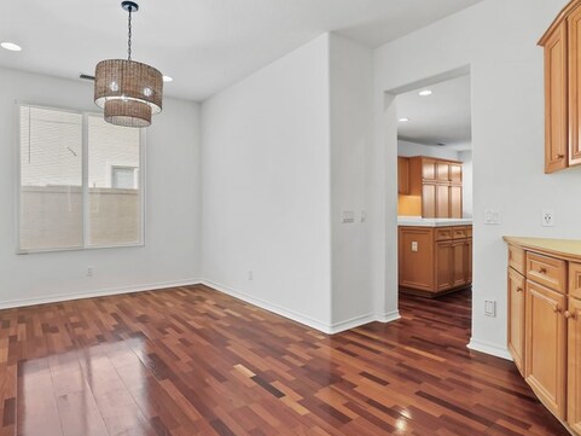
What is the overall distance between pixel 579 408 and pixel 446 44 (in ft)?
9.78

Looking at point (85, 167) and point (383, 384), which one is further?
point (85, 167)

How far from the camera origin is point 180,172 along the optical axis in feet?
19.1

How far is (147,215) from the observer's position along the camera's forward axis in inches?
216

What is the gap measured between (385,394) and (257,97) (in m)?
3.64

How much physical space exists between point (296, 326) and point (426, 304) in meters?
1.88

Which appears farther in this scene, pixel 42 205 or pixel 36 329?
pixel 42 205

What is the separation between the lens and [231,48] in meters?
3.97

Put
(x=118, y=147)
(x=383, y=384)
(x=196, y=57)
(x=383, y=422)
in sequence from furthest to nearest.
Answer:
(x=118, y=147) → (x=196, y=57) → (x=383, y=384) → (x=383, y=422)

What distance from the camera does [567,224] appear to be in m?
2.74

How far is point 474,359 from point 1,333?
430 cm

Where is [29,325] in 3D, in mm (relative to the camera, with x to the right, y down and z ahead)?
(-2739, 1124, 3730)

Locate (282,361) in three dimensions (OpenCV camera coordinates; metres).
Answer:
(-0.07, 1.13, 2.93)

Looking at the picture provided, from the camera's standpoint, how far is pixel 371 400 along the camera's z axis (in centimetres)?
235

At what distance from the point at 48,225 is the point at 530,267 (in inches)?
204

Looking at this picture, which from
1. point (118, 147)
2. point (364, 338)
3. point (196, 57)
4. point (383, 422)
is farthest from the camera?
point (118, 147)

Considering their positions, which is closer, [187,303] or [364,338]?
[364,338]

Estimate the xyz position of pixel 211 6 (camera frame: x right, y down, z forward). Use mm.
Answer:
(-681, -1827, 3084)

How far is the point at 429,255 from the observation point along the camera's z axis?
506 cm

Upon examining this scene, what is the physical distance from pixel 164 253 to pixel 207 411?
382cm

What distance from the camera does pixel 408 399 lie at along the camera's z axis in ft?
7.76

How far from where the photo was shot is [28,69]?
14.4 feet

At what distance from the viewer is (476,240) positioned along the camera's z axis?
3.24 m
